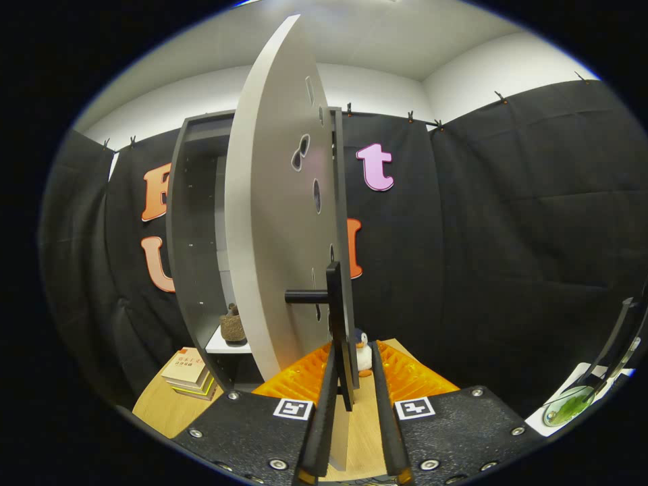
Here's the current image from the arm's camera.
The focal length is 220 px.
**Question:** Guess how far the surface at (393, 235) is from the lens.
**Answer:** 103.3 cm.

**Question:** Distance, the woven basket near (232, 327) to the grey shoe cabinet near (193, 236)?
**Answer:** 26.3 cm.

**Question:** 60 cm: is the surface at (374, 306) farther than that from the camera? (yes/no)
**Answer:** Yes.

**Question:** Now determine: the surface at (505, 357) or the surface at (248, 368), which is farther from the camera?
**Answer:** The surface at (505, 357).

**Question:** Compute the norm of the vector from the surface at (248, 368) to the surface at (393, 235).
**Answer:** 89.8 cm.

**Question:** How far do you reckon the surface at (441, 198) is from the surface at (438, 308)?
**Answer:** 70.6 cm.

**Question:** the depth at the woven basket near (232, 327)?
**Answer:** 42.0 cm.

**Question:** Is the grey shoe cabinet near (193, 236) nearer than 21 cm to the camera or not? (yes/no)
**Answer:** No.

